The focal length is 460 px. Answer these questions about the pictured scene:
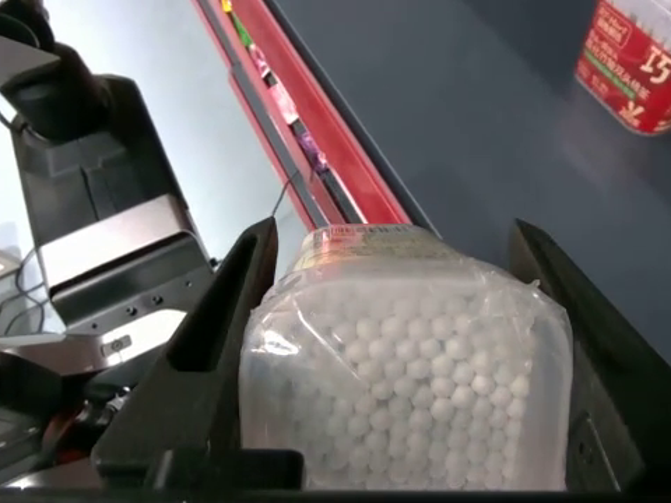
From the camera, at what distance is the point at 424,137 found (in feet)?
1.073

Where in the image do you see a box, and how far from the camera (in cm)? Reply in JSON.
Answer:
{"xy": [666, 63], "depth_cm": 24.9}

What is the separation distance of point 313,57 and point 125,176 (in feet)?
0.830

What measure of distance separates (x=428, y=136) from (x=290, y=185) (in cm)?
108.5

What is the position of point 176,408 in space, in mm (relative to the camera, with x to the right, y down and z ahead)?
(-25, 25, 74)

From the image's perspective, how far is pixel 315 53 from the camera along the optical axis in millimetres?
384

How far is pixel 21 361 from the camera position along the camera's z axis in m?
0.312

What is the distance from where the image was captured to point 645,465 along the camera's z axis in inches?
2.41

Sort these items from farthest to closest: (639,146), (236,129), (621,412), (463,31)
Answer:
(236,129), (463,31), (639,146), (621,412)

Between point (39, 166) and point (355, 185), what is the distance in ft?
1.236

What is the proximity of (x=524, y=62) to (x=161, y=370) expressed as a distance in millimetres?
350

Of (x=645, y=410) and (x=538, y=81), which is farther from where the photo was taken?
(x=538, y=81)

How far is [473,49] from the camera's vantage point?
352mm

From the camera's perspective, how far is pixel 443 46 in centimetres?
35.9

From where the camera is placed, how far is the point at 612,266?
26.4 cm

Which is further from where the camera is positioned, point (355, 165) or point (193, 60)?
point (193, 60)

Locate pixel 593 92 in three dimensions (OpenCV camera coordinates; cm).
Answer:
(18.1, -11.2, 31.2)

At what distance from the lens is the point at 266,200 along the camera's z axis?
1.446 metres
